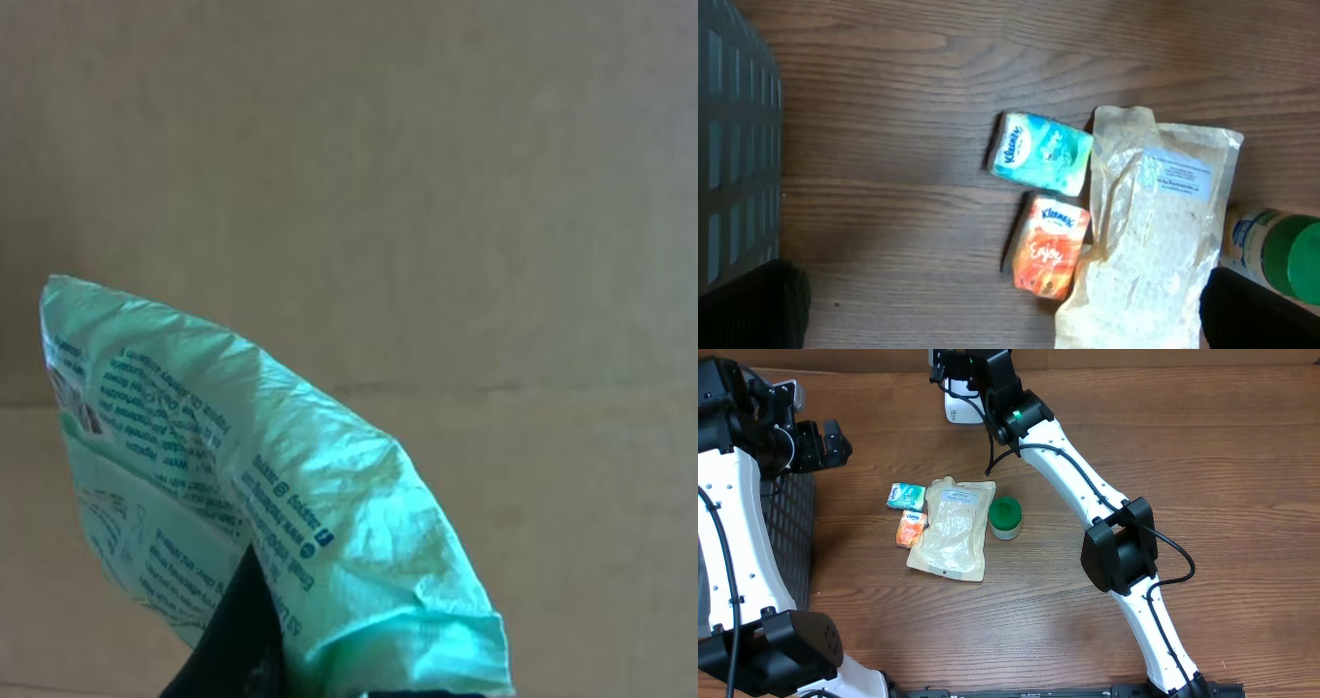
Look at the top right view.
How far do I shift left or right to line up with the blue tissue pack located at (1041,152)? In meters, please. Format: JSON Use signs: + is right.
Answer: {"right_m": 0.031}
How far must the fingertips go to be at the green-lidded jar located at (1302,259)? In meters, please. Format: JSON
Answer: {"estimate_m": 0.320}
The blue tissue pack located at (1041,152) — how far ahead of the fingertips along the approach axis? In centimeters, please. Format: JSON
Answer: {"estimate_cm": 21.8}
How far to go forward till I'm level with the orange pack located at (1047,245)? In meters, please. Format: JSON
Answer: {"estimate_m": 0.190}
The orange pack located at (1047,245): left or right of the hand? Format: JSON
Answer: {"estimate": "right"}
